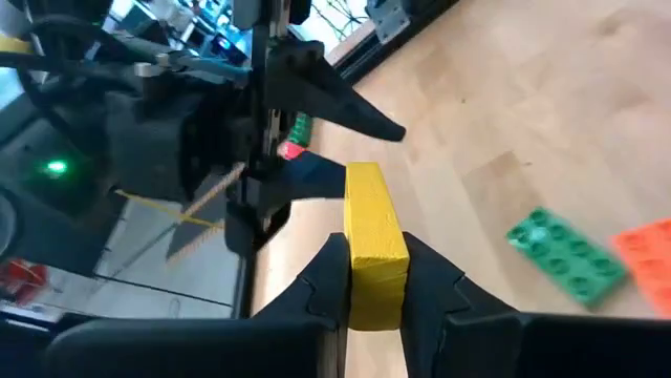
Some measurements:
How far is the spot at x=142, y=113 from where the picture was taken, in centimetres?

15.0 centimetres from the camera.

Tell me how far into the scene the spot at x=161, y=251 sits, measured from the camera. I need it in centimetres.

339.4 centimetres, roughly.

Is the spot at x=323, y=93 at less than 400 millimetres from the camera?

yes

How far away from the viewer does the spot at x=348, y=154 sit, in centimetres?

I'd say 45.9 centimetres.

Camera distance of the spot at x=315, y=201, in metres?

Approximately 0.456 metres.

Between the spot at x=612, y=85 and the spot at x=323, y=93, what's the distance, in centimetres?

Looks like 23.6 centimetres.

